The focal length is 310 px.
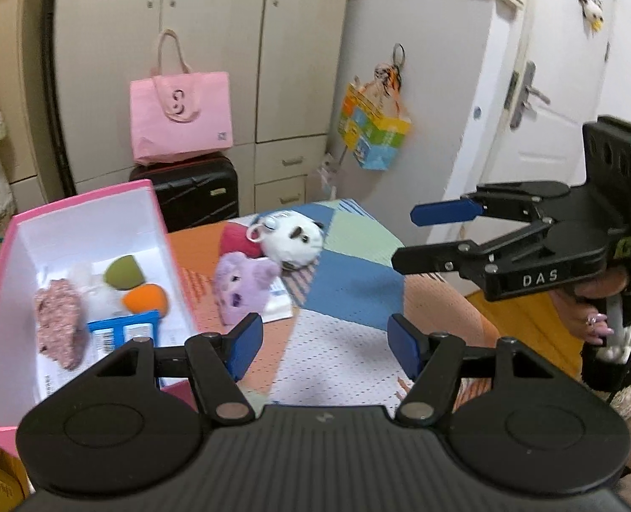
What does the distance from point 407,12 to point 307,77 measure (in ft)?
1.501

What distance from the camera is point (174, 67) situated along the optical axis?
783 millimetres

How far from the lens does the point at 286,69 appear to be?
99.4 centimetres

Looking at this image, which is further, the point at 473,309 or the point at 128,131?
the point at 128,131

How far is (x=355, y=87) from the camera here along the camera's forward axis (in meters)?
0.920

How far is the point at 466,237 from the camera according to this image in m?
0.985

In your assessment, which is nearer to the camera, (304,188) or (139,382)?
(139,382)

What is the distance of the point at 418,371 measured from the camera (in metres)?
0.106

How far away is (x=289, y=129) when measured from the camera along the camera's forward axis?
3.830ft

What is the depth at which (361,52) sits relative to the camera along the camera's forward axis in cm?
98.1

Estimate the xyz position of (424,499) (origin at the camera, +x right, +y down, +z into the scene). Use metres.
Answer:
(0.016, 0.036, 0.034)

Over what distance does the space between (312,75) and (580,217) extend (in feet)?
3.749

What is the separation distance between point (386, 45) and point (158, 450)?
113.8cm

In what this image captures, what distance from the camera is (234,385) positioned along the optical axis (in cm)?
7.5

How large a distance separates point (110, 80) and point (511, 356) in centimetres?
106.5

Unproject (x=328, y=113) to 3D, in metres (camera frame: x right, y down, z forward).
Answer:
(0.051, -0.586, 1.211)

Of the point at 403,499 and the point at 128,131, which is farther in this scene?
the point at 128,131

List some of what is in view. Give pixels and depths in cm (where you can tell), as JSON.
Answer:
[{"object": "patchwork cloth", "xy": [352, 289], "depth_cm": 40.4}, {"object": "pink box", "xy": [6, 256]}]
